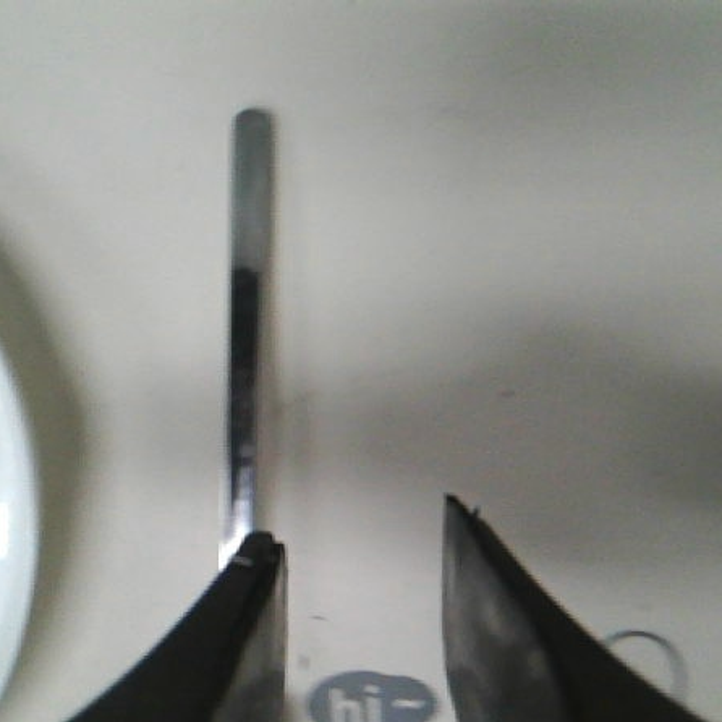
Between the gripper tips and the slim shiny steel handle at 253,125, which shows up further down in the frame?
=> the gripper tips
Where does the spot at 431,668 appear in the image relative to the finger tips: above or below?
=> below
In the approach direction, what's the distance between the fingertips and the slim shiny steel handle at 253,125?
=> 9.2 centimetres
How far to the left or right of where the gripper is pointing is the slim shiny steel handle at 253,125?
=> left: 2.7 centimetres
